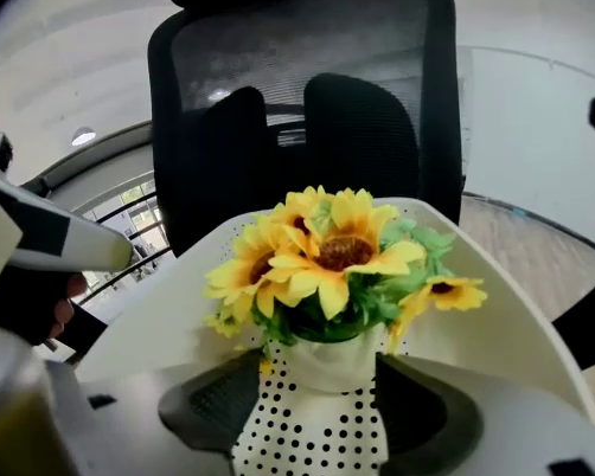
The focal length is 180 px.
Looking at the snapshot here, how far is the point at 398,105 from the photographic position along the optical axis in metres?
0.174

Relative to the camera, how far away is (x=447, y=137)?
164mm

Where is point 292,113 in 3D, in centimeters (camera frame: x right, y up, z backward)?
(-0.9, 15.8, -20.9)

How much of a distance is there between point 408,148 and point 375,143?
41mm

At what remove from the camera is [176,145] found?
245 millimetres

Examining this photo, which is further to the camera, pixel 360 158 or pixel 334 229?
pixel 360 158

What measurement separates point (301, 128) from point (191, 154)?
6.59 inches

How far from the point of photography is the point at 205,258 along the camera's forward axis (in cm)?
18.4

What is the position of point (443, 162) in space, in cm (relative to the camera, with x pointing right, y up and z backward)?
(17.5, 9.9, -17.4)

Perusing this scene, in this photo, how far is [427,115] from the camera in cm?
16.6

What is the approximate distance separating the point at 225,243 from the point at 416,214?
0.761ft

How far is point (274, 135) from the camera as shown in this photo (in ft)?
0.727

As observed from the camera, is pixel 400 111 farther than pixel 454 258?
Yes

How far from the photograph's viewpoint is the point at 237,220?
0.781 feet

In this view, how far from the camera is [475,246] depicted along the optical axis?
10.0 cm

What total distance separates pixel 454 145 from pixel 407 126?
6.4 centimetres

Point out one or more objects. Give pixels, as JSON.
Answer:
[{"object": "white perforated basket", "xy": [504, 336]}, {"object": "small white pot", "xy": [332, 348]}]

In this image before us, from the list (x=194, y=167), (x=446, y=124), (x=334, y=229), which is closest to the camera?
(x=334, y=229)
